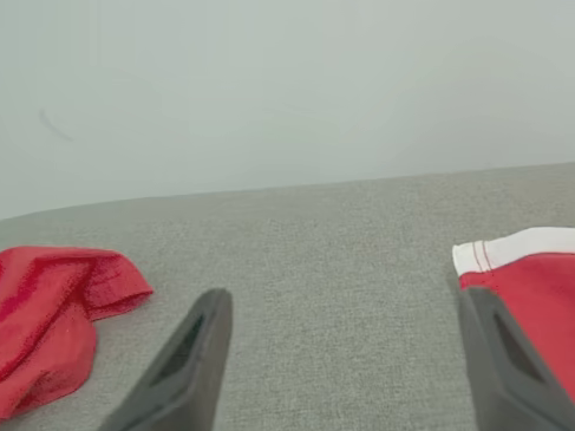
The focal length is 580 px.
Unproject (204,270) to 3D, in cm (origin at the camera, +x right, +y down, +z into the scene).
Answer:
(-4.8, 3.2, 33.6)

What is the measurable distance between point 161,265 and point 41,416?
12.0cm

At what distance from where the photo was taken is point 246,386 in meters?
0.245

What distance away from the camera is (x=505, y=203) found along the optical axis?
37.0 centimetres

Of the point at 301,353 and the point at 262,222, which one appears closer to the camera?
the point at 301,353

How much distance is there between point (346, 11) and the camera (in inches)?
21.66

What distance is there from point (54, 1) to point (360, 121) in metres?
0.306

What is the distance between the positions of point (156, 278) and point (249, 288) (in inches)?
2.34

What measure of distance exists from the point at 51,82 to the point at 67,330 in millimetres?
383

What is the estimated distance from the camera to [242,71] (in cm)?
57.6

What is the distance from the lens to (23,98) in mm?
591

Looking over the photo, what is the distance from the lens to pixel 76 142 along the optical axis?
0.609 m

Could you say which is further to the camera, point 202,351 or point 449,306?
point 449,306

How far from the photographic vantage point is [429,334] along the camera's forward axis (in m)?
0.257

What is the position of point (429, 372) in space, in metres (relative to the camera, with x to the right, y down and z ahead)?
(0.059, 0.066, 0.236)

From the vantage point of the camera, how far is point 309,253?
0.338 m

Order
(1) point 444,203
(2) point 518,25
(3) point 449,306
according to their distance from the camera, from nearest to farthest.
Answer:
(3) point 449,306
(1) point 444,203
(2) point 518,25

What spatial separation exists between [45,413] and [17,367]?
0.076 ft

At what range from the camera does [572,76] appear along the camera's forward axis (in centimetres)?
56.6

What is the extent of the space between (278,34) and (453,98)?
7.30 inches

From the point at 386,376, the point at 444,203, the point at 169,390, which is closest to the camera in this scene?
the point at 169,390

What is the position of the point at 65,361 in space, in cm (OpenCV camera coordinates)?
(-9.6, 6.4, 25.4)

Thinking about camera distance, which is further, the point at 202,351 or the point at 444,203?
the point at 444,203
